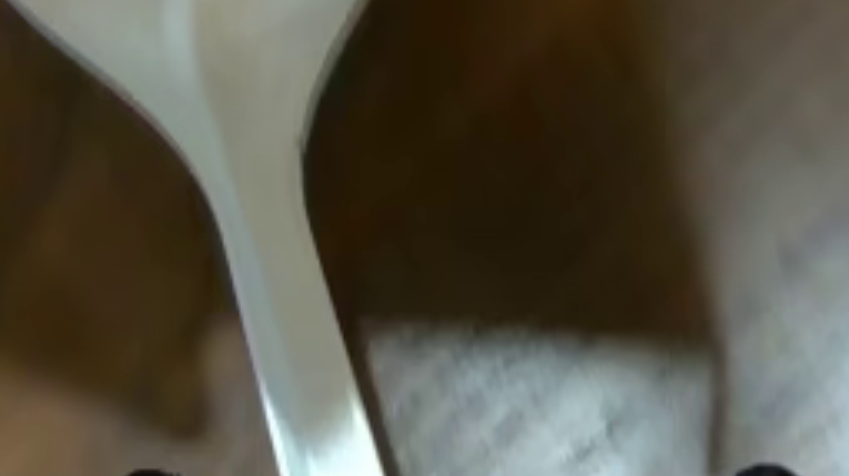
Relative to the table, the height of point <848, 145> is zero centimetres.
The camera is nine centimetres above the table.
